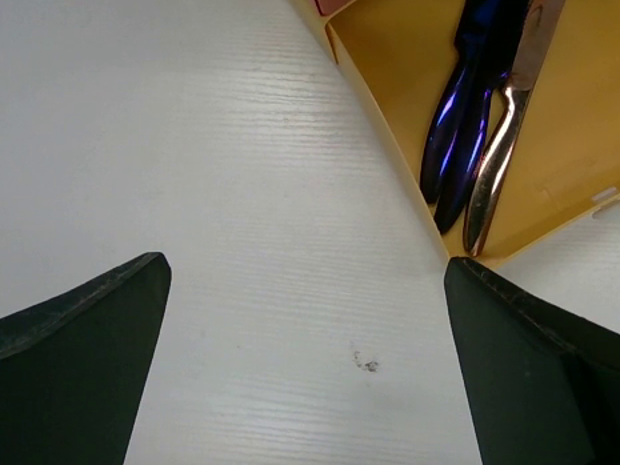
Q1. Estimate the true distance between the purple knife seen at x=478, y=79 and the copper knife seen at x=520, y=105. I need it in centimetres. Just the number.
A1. 3.1

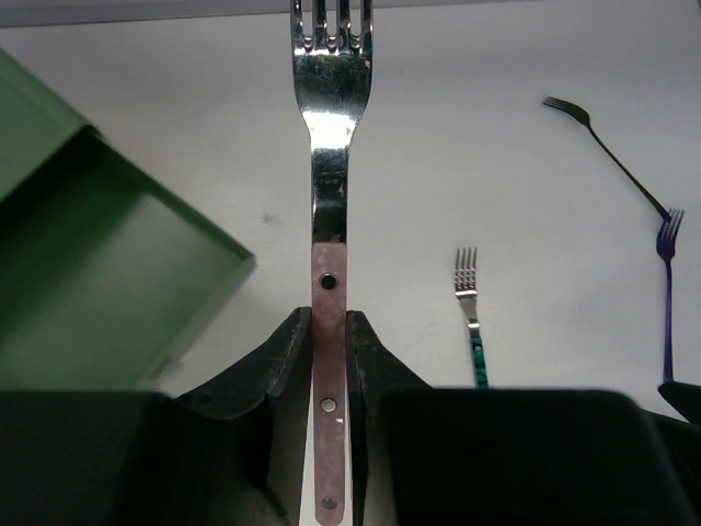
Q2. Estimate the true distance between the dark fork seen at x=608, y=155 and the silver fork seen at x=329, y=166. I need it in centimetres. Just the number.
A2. 53.4

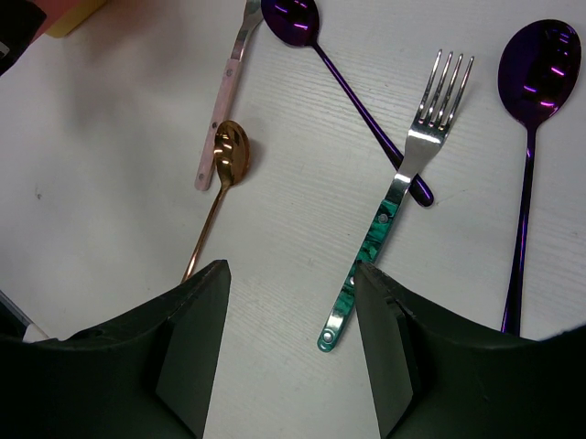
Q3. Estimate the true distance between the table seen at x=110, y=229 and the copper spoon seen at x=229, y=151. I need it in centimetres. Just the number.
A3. 17.8

